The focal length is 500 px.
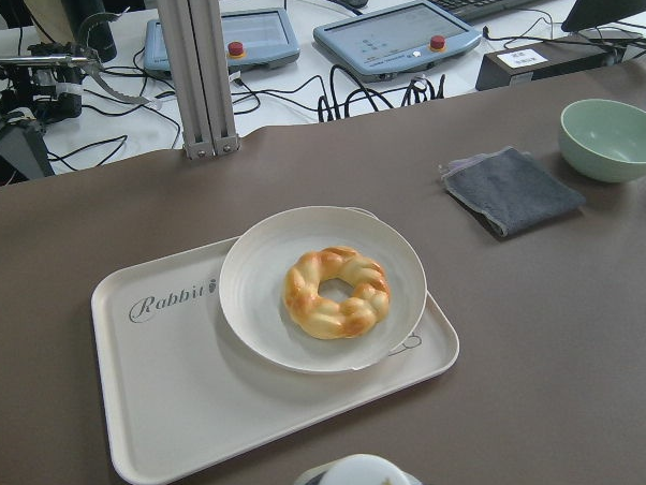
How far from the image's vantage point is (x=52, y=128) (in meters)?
0.854

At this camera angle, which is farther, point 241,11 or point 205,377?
point 241,11

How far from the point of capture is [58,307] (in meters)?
0.487

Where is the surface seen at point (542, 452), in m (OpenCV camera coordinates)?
(0.178, 0.170, 0.400)

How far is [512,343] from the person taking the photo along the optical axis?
0.468m

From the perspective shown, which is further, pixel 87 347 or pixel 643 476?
pixel 87 347

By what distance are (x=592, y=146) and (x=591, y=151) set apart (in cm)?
9.2

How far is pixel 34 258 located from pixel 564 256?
0.568 metres

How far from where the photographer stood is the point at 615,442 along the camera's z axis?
1.331ft

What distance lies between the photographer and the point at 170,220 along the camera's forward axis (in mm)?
567

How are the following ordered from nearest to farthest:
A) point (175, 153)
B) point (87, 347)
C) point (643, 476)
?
point (643, 476)
point (87, 347)
point (175, 153)

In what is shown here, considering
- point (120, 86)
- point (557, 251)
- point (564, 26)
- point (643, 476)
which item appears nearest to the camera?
point (643, 476)

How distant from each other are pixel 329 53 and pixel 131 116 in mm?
418

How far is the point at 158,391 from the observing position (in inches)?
16.88

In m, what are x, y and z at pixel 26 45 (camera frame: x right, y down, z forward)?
(-0.611, -0.406, 1.036)

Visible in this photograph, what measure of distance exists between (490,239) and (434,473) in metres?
0.271

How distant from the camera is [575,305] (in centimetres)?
49.8

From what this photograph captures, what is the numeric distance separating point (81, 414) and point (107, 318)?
9.3 centimetres

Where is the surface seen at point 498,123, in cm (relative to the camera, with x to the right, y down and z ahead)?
(25.0, -16.9, 71.0)

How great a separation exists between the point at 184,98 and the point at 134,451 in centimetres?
37.7

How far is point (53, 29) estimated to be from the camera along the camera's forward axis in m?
0.985

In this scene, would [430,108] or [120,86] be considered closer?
[430,108]

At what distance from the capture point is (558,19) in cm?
116.4
